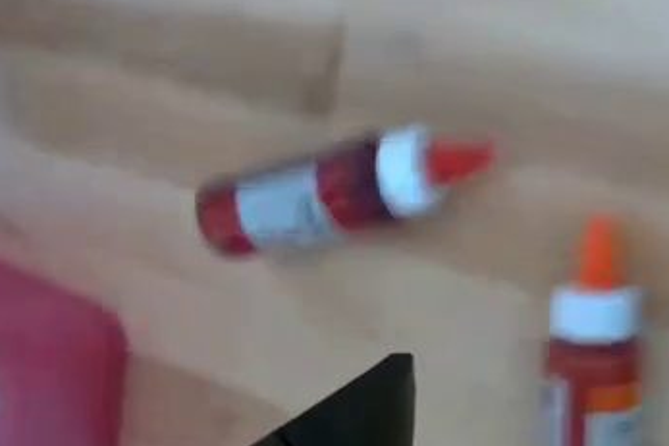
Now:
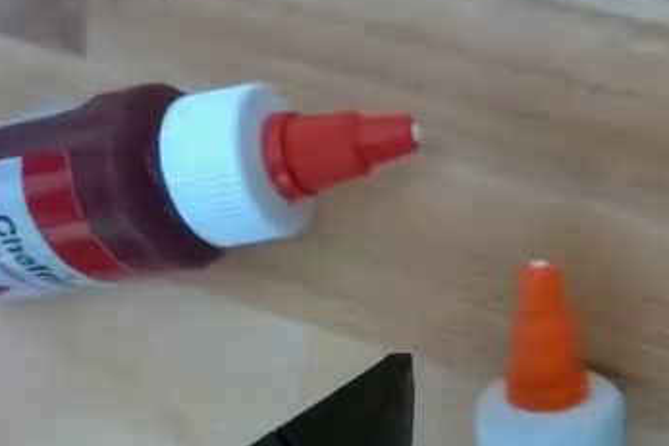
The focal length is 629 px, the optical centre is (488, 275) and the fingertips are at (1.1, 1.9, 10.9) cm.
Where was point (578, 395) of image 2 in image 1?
[617, 284]
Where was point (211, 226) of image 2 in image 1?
[396, 205]
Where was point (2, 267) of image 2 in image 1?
[299, 224]
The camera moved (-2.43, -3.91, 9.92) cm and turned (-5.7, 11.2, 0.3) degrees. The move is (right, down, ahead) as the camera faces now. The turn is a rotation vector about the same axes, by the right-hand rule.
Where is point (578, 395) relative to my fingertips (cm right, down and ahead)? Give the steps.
Match in image 1: (617, 284)
Lens distortion: small
With the camera's turn undone = (617, 284) rotated by (5.7, -11.2, -0.3) degrees = (492, 221)
Shift in y = 221 − 395 = -174 px
Pixels from centre = 221 − 275 = -54 px
Depth = (focal length × move down − pixels from centre × move ahead) ÷ shift = (629 × (-3.91) − (-54) × 9.92) ÷ (-174) = (-2459.39 − (-535.68)) ÷ (-174) = -1923.71 ÷ (-174) = 11.1 cm
Right of the camera = (x − centre x) × depth ÷ focal length = (578 − 488) × 11.1 ÷ 629 = 1.6 cm
Down from the camera = (y − centre y) × depth ÷ focal length = (395 − 275) × 11.1 ÷ 629 = 2.1 cm
From the fingertips = (right, down, depth) − fingertips = (1.6, 2.1, 11.1) − (1.1, 1.9, 10.9) = (0.5, 0.2, 0.2) cm
Between the fingers? yes
